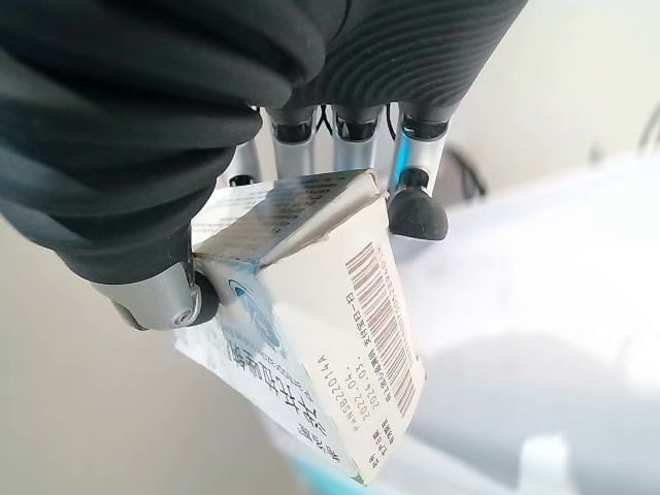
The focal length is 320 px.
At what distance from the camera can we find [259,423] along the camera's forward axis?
0.694 m

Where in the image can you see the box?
[330, 341]
